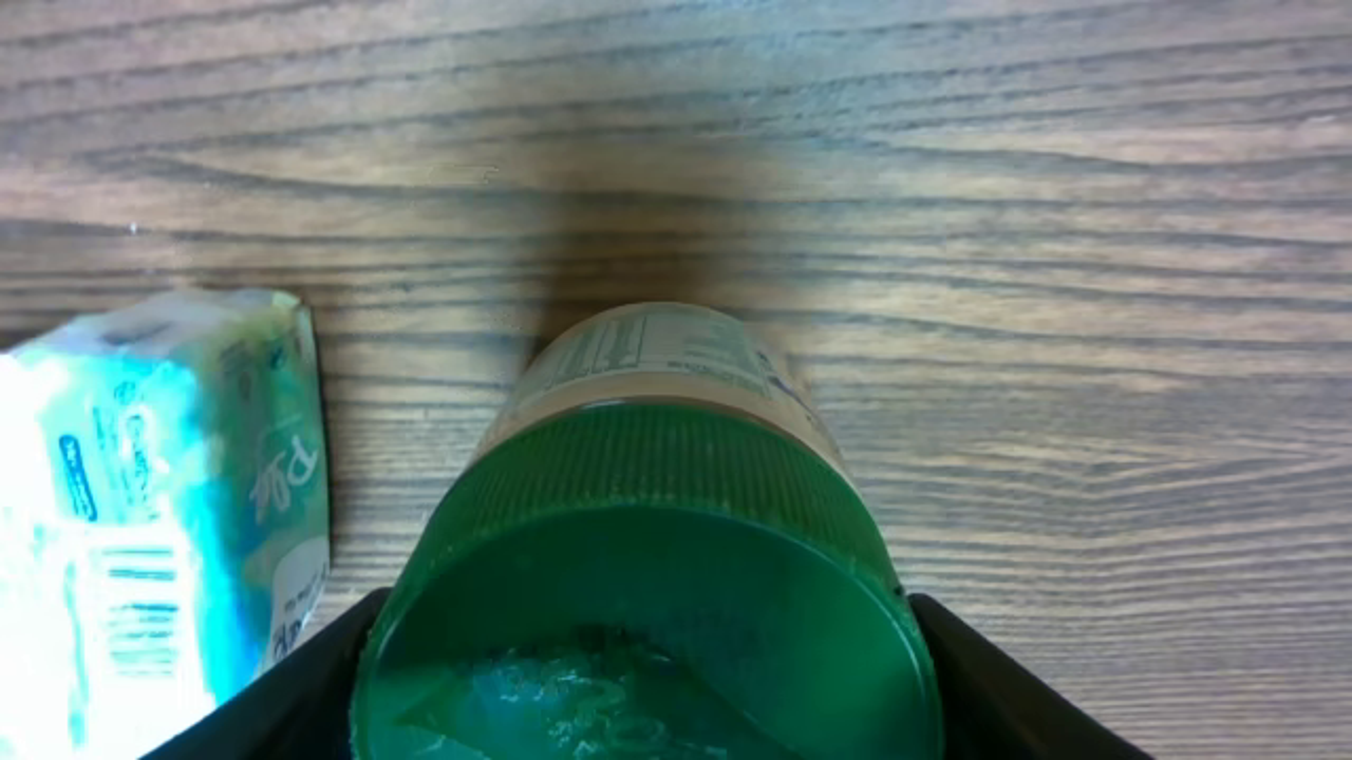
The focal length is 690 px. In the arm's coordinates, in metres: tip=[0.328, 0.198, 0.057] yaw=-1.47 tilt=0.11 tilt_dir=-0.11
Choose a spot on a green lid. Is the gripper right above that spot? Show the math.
Green lid: at (649, 530)
Going straight down, the gripper lands at: (664, 442)
Gap right in the image: about -0.002 m
Gap up in the image: about 0.026 m, ignoring height (the point only appears below the landing spot because of the viewpoint)
Image right, in the arm's axes = (cos(yaw), sin(yaw)) = (cos(-1.47), sin(-1.47)) = (0.101, -0.995)
Image up, in the arm's axes = (-sin(yaw), cos(yaw)) = (0.995, 0.101)
Move = gap right * image right + gap up * image up = -0.002 * (0.101, -0.995) + 0.026 * (0.995, 0.101) = (0.026, 0.005) m
Goal = tip + move = (0.328, 0.198) + (0.026, 0.005) = (0.354, 0.203) m
Distance to move = sqrt(0.026^2 + 0.005^2) = 0.026 m
Lined up (within 0.02 m)? 0.026 >= 0.02, so no
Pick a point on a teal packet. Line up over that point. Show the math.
Teal packet: at (165, 473)
Going straight down, the gripper lands at: (664, 442)
Gap right in the image: about -0.077 m
Gap up in the image: about 0.016 m, ignoring height (the point only appears below the landing spot because of the viewpoint)
Image right, in the arm's axes = (cos(yaw), sin(yaw)) = (cos(-1.47), sin(-1.47)) = (0.101, -0.995)
Image up, in the arm's axes = (-sin(yaw), cos(yaw)) = (0.995, 0.101)
Move = gap right * image right + gap up * image up = -0.077 * (0.101, -0.995) + 0.016 * (0.995, 0.101) = (0.008, 0.078) m
Goal = tip + move = (0.328, 0.198) + (0.008, 0.078) = (0.336, 0.276) m
Distance to move = sqrt(0.008^2 + 0.078^2) = 0.078 m
Already lined up (within 0.02 m)? 0.078 >= 0.02, so no
